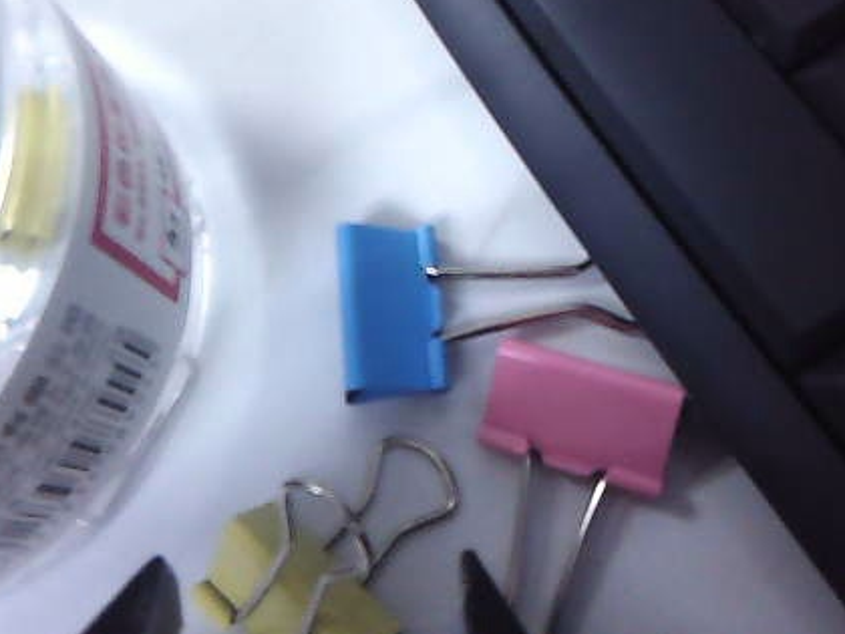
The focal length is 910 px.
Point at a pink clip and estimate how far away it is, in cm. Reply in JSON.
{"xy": [596, 419], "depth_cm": 12.4}
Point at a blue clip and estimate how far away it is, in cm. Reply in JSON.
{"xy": [391, 298], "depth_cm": 13.5}
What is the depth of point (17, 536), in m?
0.12
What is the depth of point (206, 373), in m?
0.14
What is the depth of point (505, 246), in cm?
14.3
